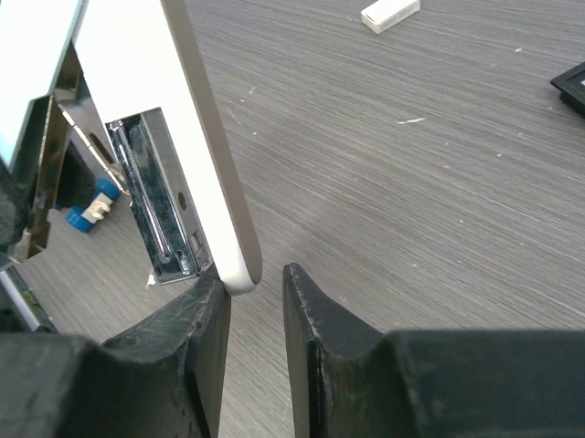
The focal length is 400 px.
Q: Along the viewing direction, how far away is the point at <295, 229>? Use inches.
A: 14.2
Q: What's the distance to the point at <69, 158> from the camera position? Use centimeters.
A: 14.1
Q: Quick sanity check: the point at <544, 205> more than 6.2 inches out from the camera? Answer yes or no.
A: Yes
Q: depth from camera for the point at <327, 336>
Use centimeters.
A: 7.8
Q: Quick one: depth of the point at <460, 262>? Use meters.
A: 0.311
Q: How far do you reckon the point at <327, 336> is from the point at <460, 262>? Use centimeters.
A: 26.2
